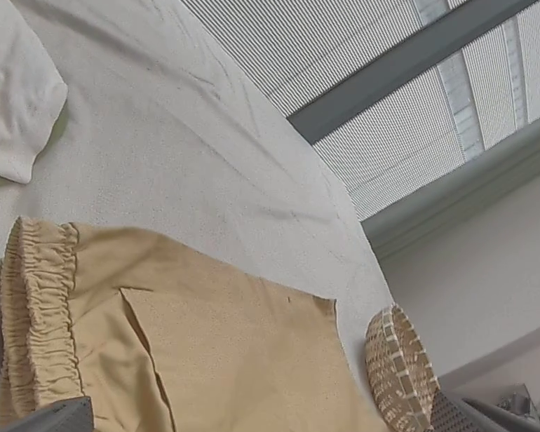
- Estimate the distance between the camera and the point at (312, 219). In cm, please. No need to be exact. Reply in plain English.
- Its depth is about 83 centimeters.
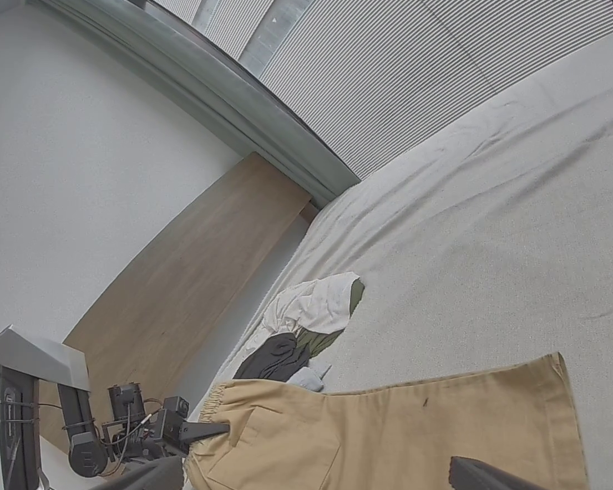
- Estimate the distance between the camera and the point at (345, 241). In cm, please. No need to be exact. Reply in plain English.
- Its depth is about 85 centimeters.
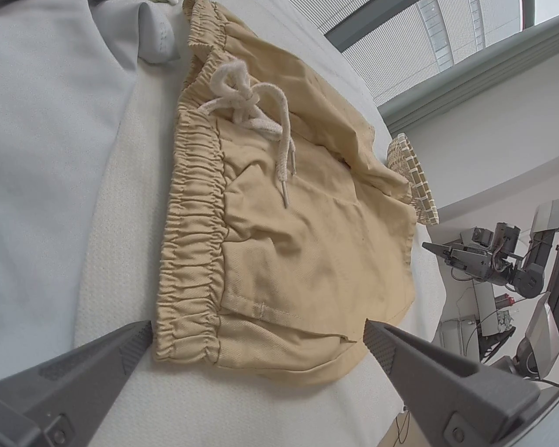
- Estimate the distance between the camera and the point at (90, 271). In cm, please. No need to be exact. Reply in plain English.
- Its depth is about 8 centimeters.
